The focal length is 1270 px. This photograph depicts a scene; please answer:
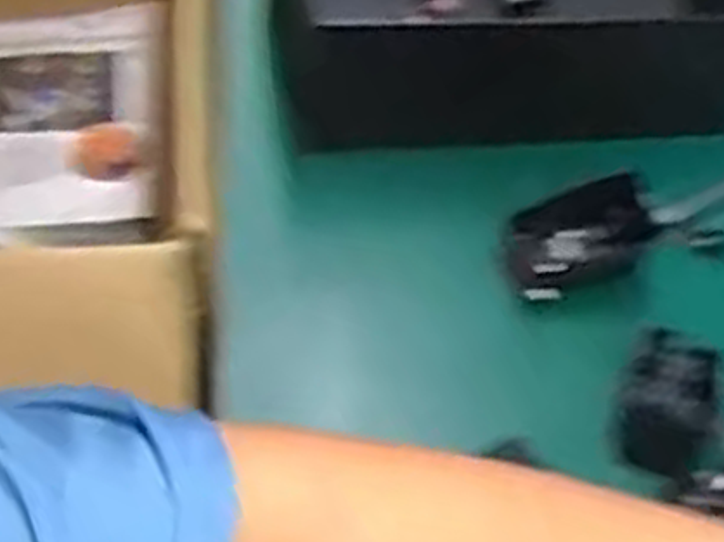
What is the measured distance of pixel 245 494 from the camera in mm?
383

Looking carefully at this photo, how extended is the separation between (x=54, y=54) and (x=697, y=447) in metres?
0.510

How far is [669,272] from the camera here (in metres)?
0.614

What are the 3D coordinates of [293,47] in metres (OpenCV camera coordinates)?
(-0.039, -0.128, 0.730)

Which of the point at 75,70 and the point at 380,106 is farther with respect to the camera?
the point at 75,70

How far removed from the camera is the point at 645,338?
1.919 feet

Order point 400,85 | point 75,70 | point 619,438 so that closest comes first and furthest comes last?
point 619,438, point 400,85, point 75,70

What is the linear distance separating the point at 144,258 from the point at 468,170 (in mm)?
190

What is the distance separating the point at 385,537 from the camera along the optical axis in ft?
1.268

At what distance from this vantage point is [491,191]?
643 millimetres

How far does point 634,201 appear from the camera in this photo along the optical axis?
617 mm

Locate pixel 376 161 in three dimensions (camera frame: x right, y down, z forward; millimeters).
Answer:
(8, -56, 658)

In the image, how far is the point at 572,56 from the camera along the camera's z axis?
74.2 cm

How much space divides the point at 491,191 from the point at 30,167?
0.322 m

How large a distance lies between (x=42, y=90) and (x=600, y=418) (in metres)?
0.456

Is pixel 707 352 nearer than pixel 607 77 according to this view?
Yes

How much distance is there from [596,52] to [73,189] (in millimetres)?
336

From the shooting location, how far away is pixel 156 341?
1.795 feet

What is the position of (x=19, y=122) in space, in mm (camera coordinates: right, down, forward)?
(-220, -96, 814)

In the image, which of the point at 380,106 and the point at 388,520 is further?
the point at 380,106

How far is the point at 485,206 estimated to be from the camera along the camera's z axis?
64.2 centimetres

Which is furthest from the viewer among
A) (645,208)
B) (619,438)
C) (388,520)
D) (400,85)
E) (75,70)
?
(75,70)

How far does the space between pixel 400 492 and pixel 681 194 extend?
0.301 meters
